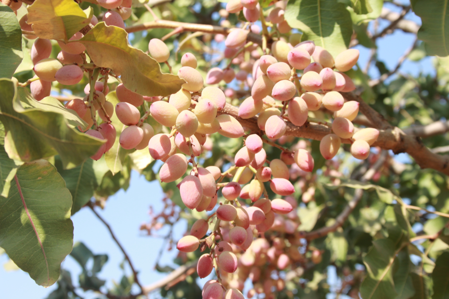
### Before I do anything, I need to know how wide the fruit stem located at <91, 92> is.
3 millimetres.

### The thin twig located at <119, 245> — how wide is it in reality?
4 millimetres.

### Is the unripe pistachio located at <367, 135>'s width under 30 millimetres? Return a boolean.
True

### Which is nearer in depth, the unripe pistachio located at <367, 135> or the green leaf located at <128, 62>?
The green leaf.

